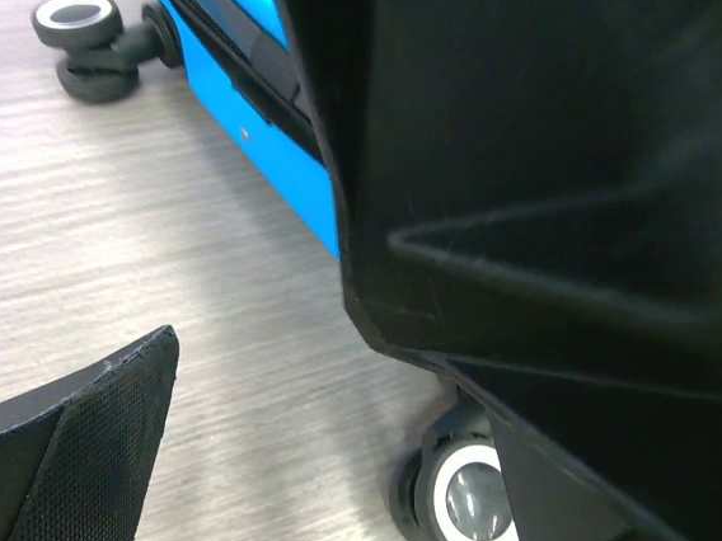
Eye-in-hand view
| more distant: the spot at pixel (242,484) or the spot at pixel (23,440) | the spot at pixel (242,484) |
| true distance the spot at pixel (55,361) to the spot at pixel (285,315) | 12.7cm |
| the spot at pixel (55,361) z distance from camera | 26.1cm |
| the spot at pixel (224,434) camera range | 25.7cm |
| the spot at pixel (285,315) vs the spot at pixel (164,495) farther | the spot at pixel (285,315) |
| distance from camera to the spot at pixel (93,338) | 27.0cm |
